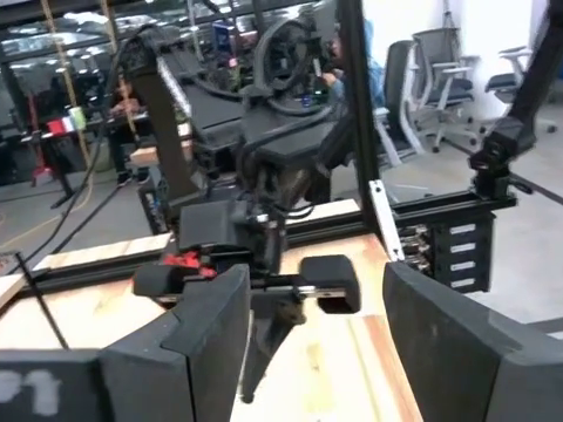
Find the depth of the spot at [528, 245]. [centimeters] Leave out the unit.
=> 212.0
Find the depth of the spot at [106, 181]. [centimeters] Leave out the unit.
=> 449.9
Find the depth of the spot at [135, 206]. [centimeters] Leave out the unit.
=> 363.5
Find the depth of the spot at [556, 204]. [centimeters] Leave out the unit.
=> 246.1
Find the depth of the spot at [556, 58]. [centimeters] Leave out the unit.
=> 59.3
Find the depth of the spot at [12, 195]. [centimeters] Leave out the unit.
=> 474.2
